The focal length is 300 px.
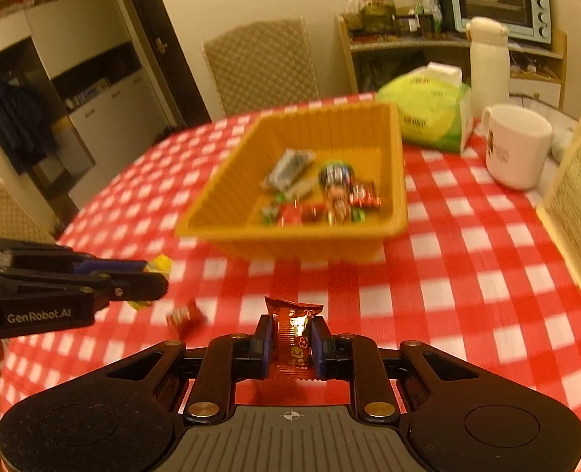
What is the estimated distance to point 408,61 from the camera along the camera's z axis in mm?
1098

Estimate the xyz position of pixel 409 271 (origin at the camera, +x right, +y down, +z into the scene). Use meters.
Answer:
(0.109, 0.032, 0.258)

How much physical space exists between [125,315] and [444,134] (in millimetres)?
470

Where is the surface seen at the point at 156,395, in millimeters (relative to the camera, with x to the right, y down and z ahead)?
(-33, 38, 60)

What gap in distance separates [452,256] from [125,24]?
3.474 meters

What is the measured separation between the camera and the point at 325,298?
26.2 centimetres

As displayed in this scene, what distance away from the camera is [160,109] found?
286.9cm

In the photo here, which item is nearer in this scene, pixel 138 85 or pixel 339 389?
pixel 339 389

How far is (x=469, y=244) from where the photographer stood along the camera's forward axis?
0.258 m

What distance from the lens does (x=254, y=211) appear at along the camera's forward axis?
15.02 inches

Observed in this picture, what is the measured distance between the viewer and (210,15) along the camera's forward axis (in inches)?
42.22

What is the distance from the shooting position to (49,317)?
0.328 feet

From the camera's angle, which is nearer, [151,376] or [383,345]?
[151,376]

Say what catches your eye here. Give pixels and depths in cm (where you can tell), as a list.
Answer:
- red-orange foil candy (294, 334): 13.1 cm
- orange tray (227, 210): 34.5 cm
- yellow candy (160, 264)

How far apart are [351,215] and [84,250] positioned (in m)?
0.462

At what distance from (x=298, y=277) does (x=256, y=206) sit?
0.138 meters

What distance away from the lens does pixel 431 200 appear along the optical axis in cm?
31.4

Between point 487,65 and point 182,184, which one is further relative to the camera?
point 182,184
